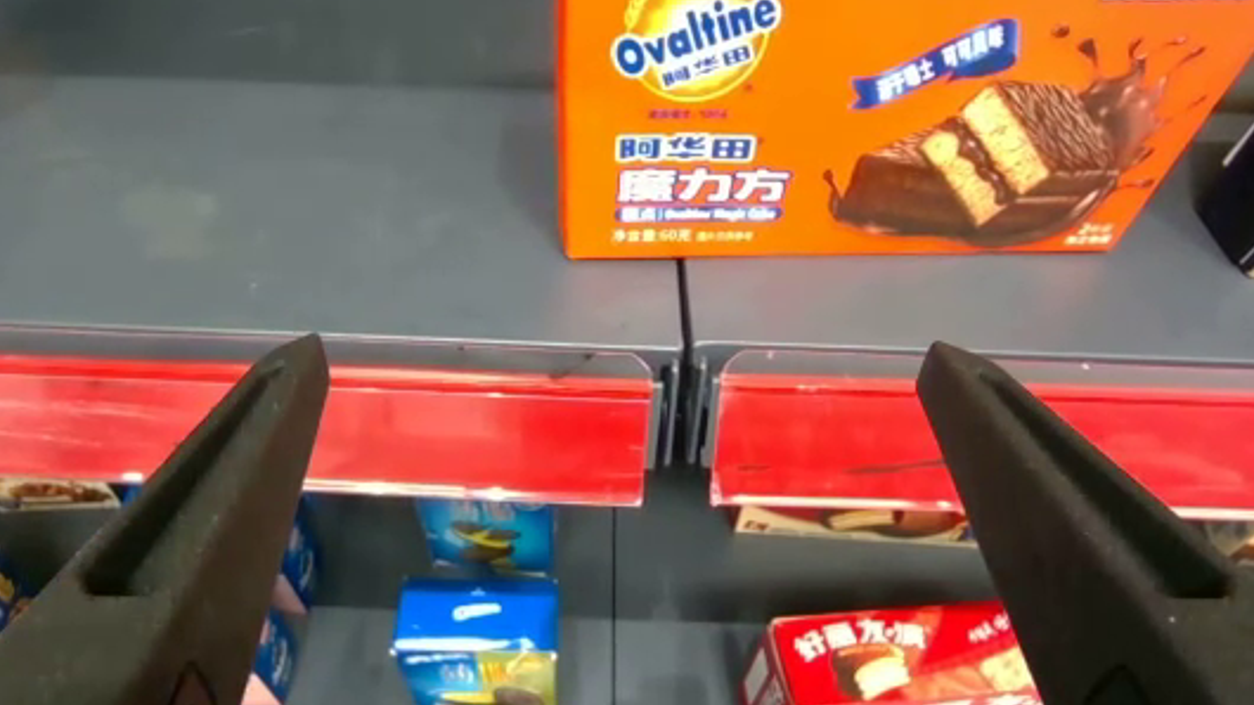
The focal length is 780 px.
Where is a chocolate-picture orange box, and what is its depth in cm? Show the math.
Location: (826, 107)
Edge pixels: (561, 110), (1210, 110)
Size in pixels = 1210 - 561 = 649 px
Real size ≈ 18.9 cm
Distance = focal length × real size / size in pixels = 780 × 18.9 / 649 = 22.7 cm
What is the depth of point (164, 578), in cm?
7.8
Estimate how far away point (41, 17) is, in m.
0.344
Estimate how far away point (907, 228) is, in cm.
26.1
